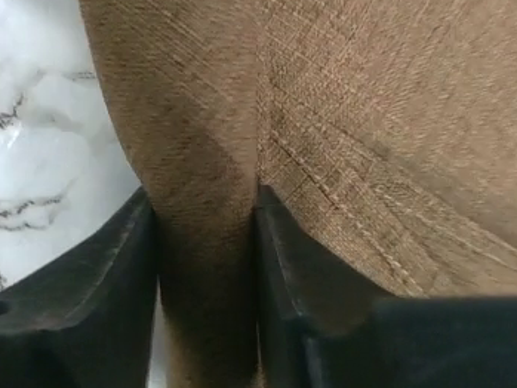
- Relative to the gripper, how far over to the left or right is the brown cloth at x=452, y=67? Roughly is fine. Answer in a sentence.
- Relative to the jaws, the side-to-side position of the brown cloth is 3 inches right.
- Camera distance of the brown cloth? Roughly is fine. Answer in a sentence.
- The camera sees the brown cloth at a depth of 6 inches.
